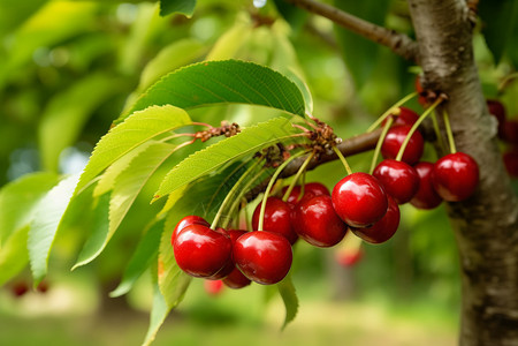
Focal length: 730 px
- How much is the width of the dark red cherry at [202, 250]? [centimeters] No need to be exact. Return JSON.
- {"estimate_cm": 2}
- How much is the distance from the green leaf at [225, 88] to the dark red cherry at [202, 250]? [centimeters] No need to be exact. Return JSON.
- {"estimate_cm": 7}
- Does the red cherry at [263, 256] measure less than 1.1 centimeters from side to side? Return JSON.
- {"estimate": false}
